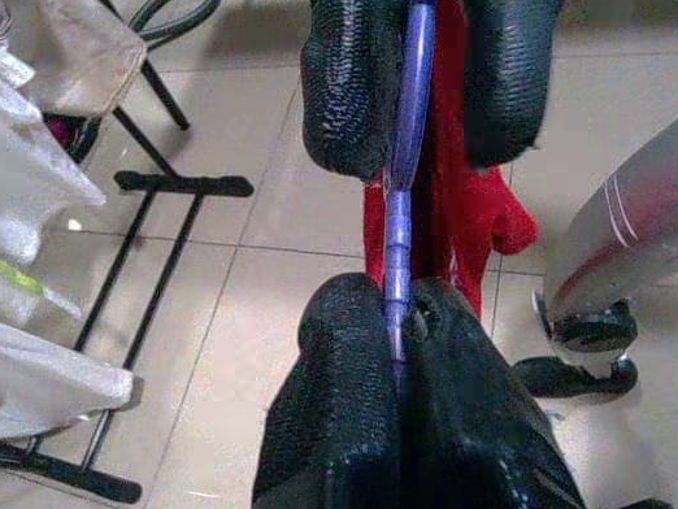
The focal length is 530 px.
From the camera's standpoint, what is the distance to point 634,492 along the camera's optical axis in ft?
2.43

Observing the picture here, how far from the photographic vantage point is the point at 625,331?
54.5 centimetres

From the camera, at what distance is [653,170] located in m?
0.36

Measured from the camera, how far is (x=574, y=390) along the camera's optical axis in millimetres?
775

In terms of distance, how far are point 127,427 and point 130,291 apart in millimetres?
292

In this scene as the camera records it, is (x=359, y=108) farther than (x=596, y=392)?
No

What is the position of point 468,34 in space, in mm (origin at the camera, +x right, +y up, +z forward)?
(20, 34, 81)

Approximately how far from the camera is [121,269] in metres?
1.17

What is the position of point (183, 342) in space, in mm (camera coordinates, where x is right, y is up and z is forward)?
(-307, -174, 1043)

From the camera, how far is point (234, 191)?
1.20 meters

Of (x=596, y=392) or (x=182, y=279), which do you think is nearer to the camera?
(x=596, y=392)

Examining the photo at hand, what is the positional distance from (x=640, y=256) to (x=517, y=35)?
38.9 cm

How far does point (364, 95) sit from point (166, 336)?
41.63 inches

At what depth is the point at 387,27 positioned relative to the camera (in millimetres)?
85

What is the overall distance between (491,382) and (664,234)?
1.237 ft

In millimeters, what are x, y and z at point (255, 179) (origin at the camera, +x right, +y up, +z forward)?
(-194, 172, 1216)

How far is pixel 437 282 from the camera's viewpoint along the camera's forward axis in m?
0.09

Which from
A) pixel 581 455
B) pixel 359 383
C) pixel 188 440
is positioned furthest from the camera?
pixel 188 440

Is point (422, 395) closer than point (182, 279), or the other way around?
point (422, 395)

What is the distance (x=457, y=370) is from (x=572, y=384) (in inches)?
31.34

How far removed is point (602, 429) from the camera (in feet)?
2.56

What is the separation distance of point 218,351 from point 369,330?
3.234 feet

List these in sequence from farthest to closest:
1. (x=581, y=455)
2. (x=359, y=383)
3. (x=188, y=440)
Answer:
(x=188, y=440) > (x=581, y=455) > (x=359, y=383)
